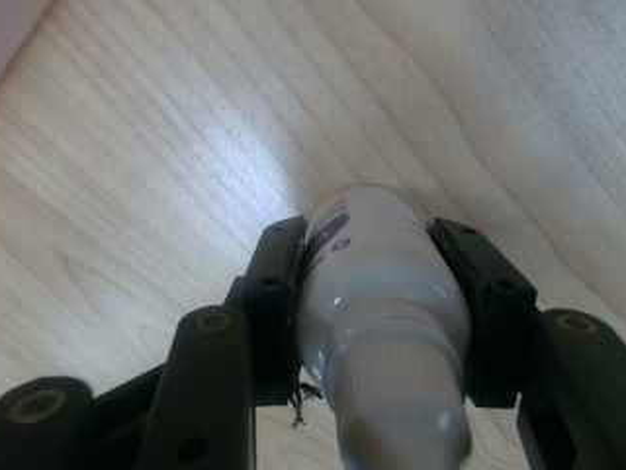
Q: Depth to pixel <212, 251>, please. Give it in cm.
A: 12.5 cm
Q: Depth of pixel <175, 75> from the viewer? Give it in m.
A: 0.108 m
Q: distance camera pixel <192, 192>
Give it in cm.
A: 12.0 cm
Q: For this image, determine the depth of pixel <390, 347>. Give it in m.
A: 0.064 m
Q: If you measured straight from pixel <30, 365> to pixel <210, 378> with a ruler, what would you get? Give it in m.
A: 0.122 m
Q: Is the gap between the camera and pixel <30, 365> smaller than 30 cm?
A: yep
